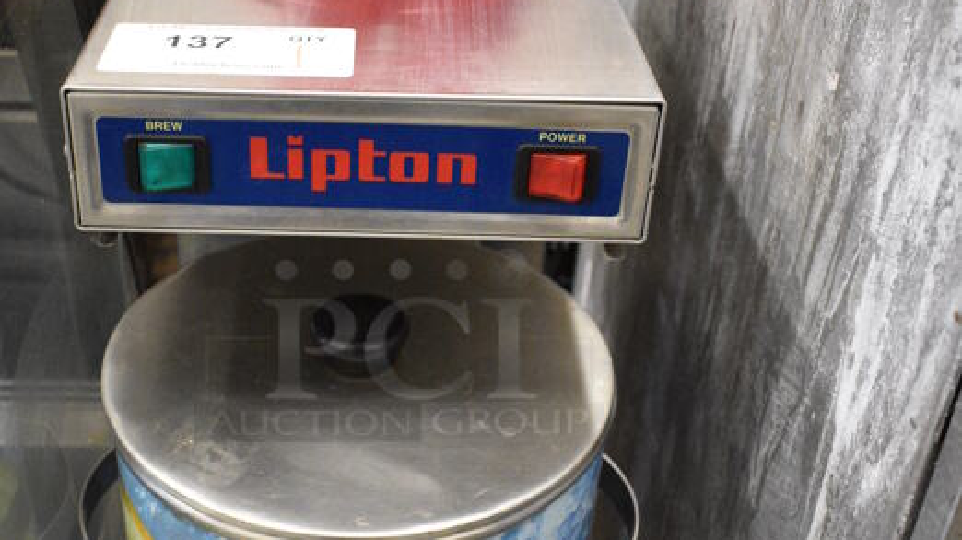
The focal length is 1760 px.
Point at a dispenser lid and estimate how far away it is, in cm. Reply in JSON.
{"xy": [347, 422], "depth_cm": 81.5}
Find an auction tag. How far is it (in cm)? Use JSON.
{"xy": [229, 50], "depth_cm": 74.9}
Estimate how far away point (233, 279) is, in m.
0.902
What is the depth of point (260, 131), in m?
0.732
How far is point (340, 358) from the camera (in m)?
0.837
